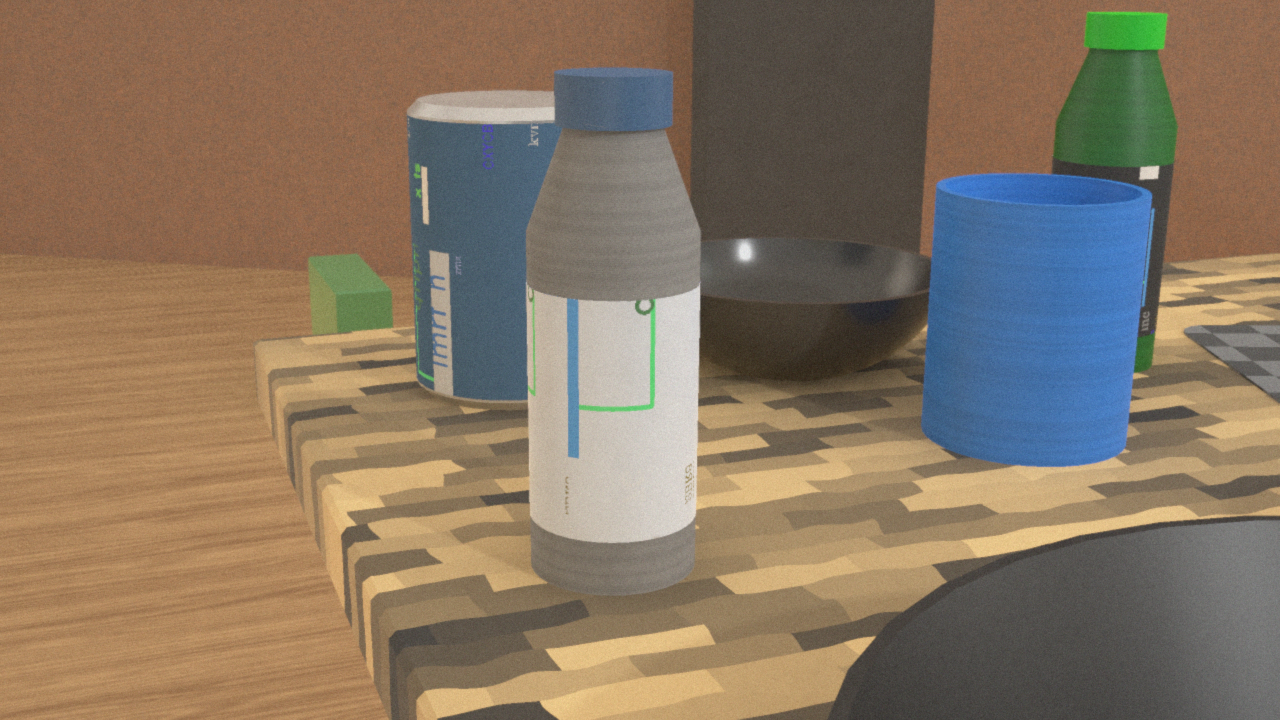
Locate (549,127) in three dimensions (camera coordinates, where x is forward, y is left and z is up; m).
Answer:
(0.498, 0.032, 0.081)

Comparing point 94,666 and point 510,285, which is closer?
point 510,285

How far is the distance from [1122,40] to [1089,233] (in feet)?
0.45

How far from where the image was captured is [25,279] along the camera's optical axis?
344.9 cm

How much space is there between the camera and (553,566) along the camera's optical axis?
14.95 inches

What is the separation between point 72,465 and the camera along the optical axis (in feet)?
7.25

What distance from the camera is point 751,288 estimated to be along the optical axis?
635 millimetres

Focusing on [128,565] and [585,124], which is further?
[128,565]

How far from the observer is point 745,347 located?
21.21 inches

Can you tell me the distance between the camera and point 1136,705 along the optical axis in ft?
0.96

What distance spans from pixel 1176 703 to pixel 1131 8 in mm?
2939

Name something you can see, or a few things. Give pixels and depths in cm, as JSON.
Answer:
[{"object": "bowl", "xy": [808, 326], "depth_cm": 52.5}]

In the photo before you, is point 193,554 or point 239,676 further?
point 193,554

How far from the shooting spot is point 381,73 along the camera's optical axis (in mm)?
3374

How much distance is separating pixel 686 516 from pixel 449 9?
10.070 feet

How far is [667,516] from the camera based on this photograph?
37.5 centimetres

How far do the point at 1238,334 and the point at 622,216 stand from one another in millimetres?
392

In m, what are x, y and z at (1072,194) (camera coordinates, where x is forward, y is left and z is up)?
(0.508, -0.154, 0.059)
